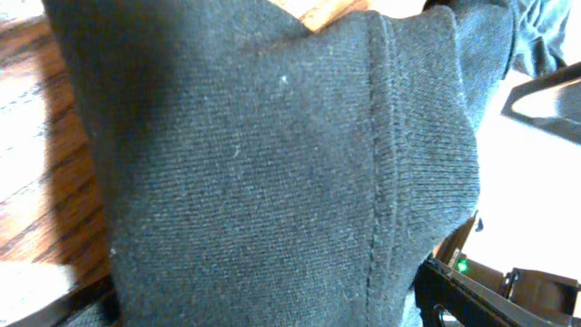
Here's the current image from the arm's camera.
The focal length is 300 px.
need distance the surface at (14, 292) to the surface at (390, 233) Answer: 91 mm
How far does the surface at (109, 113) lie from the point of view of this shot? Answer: 62 mm
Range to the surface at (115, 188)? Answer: 63 mm
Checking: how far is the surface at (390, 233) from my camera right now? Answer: 75 mm
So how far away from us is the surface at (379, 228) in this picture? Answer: 74 mm
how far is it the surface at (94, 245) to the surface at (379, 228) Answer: 75 mm
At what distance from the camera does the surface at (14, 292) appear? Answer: 68 mm
